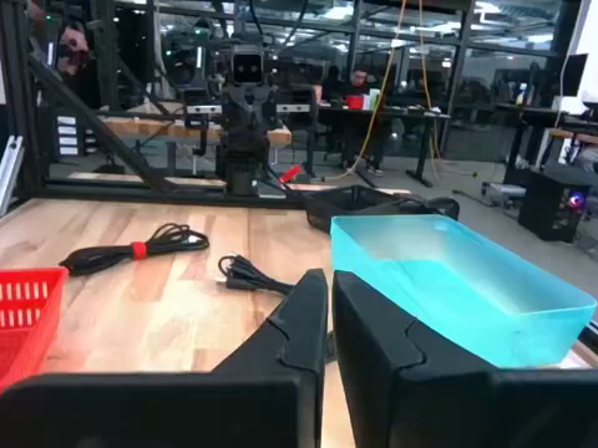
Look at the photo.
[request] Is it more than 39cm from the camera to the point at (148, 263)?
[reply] Yep.
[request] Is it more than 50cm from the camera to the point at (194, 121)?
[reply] Yep.
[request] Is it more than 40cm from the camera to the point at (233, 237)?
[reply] Yep.
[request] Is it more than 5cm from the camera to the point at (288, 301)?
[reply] Yep.
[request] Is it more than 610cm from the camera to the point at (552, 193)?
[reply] Nope.
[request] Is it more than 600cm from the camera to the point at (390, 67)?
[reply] Nope.
